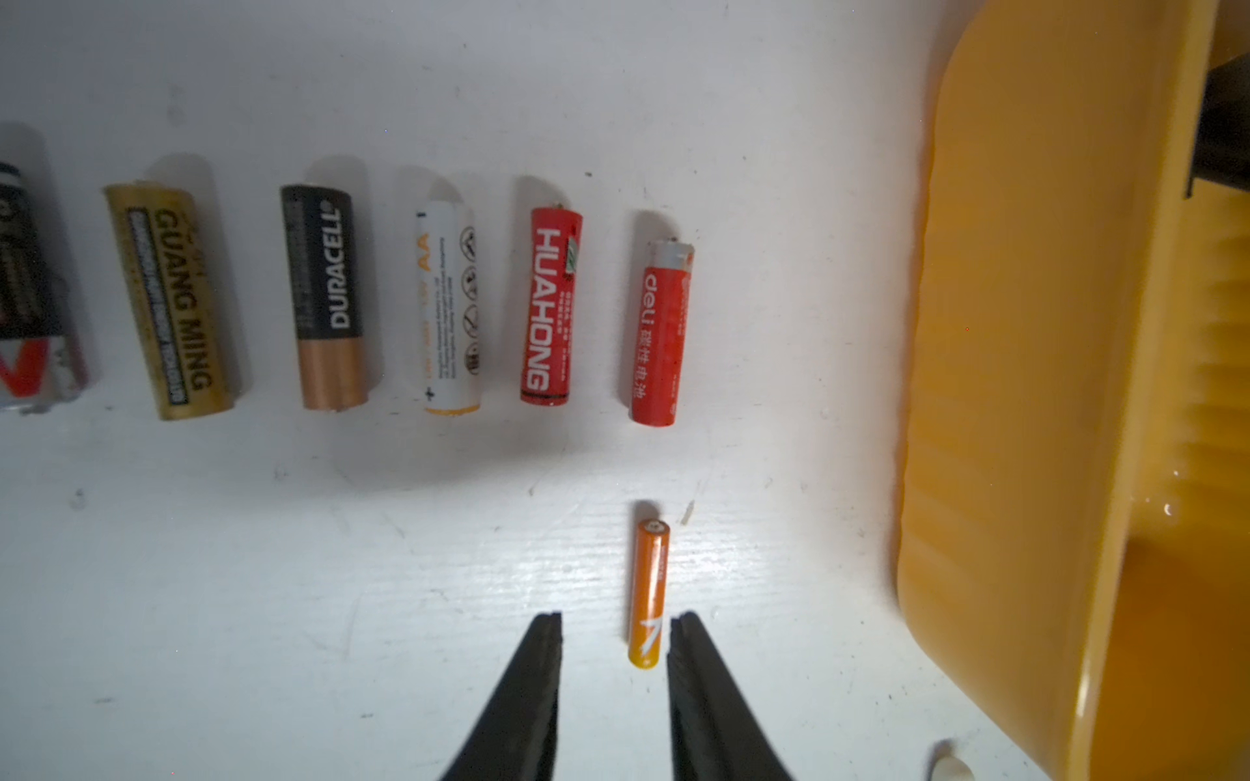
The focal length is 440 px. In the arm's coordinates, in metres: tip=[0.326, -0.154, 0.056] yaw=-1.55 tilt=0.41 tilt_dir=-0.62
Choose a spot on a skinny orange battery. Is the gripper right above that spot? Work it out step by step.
Skinny orange battery: at (647, 595)
Spot straight below the gripper: (586, 537)
Gap right in the image ≈ 0.018 m
Gap up in the image ≈ -0.015 m
Image right, in the arm's axes = (cos(yaw), sin(yaw)) = (cos(-1.55), sin(-1.55)) = (0.021, -1.000)
Image up, in the arm's axes = (-sin(yaw), cos(yaw)) = (1.000, 0.021)
Move = gap right × image right + gap up × image up = 0.018 × (0.021, -1.000) + (-0.015) × (1.000, 0.021) = (-0.015, -0.018) m
Target = tip + move = (0.326, -0.154) + (-0.015, -0.018) = (0.311, -0.172) m
Distance to move = √((-0.015)² + (-0.018)²) = 0.023 m
Lined up (within 0.02 m)? 0.023 ≥ 0.02, so no
